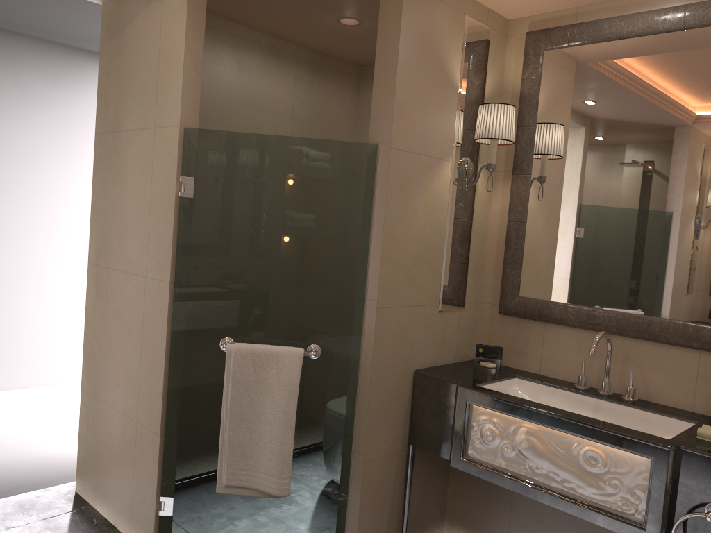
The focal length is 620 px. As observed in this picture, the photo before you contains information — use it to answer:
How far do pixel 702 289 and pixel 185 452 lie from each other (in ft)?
14.5

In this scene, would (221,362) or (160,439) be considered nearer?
(160,439)

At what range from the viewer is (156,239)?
2574mm

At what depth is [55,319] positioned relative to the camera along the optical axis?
4862 millimetres

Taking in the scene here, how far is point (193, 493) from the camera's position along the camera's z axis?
5.21 m

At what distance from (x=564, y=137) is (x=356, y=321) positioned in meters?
2.58

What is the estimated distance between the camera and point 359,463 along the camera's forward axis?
99.4 inches

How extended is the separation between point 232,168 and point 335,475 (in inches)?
116

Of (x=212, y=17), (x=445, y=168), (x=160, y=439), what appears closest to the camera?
(x=160, y=439)

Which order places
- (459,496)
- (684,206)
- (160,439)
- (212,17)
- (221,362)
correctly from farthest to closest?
(221,362) > (212,17) > (459,496) > (160,439) > (684,206)

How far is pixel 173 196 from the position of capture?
248 cm

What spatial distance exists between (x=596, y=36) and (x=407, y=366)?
162cm

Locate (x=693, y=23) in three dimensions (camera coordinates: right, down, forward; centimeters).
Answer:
(129, -93, 235)

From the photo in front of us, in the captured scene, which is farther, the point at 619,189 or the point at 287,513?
the point at 287,513

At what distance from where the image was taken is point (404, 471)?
272 cm

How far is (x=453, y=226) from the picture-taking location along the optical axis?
2.78 m

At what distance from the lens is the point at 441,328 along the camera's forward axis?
2806 mm

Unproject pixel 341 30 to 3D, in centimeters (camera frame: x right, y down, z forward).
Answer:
(-8, -127, 332)

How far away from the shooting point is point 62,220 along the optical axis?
190 inches

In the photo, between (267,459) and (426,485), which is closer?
(267,459)

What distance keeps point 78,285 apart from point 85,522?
8.42ft

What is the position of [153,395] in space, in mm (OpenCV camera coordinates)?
(-848, 539, 2579)

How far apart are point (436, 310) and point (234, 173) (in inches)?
142
